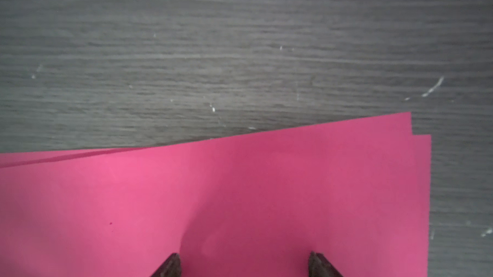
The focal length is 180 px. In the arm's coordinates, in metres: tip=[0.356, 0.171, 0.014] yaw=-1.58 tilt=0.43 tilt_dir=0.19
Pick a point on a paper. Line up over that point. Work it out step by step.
Paper: at (240, 202)
Spot straight below the gripper: (251, 262)
Error right in the image ≈ -0.006 m
Error up in the image ≈ 0.030 m
Image right, in the arm's axes = (cos(yaw), sin(yaw)) = (cos(-1.58), sin(-1.58)) = (-0.009, -1.000)
Image up, in the arm's axes = (-sin(yaw), cos(yaw)) = (1.000, -0.009)
Move = error right * image right + error up * image up = -0.006 * (-0.009, -1.000) + 0.030 * (1.000, -0.009) = (0.030, 0.006) m
New position = tip + move = (0.356, 0.171) + (0.030, 0.006) = (0.386, 0.177) m
Length of the move = sqrt(0.030^2 + 0.006^2) = 0.031 m
Lined up before the move (within 0.02 m)? 0.031 >= 0.02, so no
